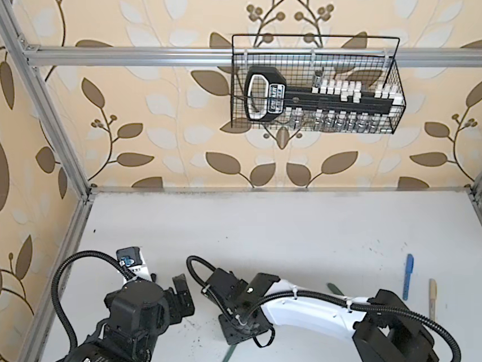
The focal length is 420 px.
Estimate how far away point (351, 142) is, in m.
1.128
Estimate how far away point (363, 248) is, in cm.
109.1
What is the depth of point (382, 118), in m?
0.871
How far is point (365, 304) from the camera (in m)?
0.577
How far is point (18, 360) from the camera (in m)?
0.954
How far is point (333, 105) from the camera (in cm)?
84.3
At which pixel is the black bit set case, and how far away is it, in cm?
(324, 104), 84.6 cm
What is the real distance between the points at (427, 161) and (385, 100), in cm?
41.3
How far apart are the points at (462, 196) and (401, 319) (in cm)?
79.3
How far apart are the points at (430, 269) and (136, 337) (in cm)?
77.2
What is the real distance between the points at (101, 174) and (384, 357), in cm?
98.9
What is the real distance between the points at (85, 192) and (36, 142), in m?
0.220
